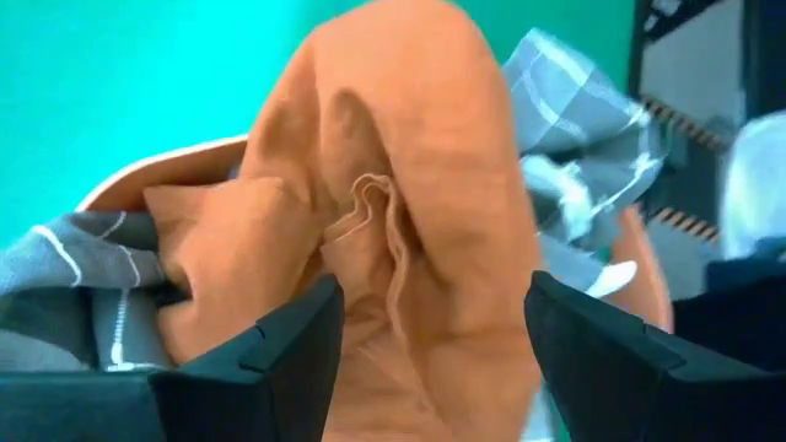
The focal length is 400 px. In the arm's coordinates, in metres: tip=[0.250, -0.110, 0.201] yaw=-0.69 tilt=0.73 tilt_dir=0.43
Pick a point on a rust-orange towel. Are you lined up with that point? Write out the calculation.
Rust-orange towel: pixel (405, 221)
Spot straight below the gripper: (388, 306)
Error right in the image ≈ 0.004 m
Error up in the image ≈ 0.031 m
Image right, in the arm's axes = (cos(yaw), sin(yaw)) = (cos(-0.69), sin(-0.69)) = (0.771, -0.637)
Image up, in the arm's axes = (-sin(yaw), cos(yaw)) = (0.637, 0.771)
Move = error right · image right + error up · image up = 0.004 · (0.771, -0.637) + 0.031 · (0.637, 0.771) = (0.023, 0.021) m
Target = tip + move = (0.250, -0.110) + (0.023, 0.021) = (0.273, -0.089) m
Distance to move = √(0.023² + 0.021²) = 0.031 m
Lined up (within 0.02 m)? 0.031 ≥ 0.02, so no
